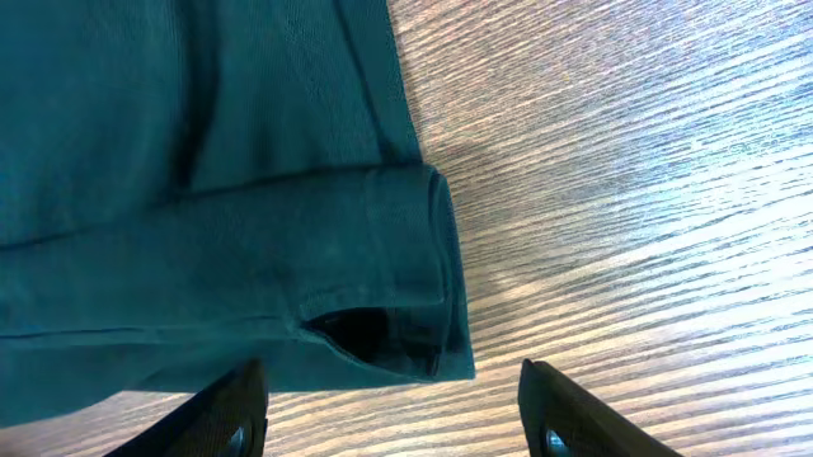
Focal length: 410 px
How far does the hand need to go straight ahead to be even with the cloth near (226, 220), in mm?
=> 63
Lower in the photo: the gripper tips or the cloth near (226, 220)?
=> the gripper tips
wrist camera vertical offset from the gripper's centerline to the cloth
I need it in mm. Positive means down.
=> -12
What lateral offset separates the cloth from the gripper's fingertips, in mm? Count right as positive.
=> -63
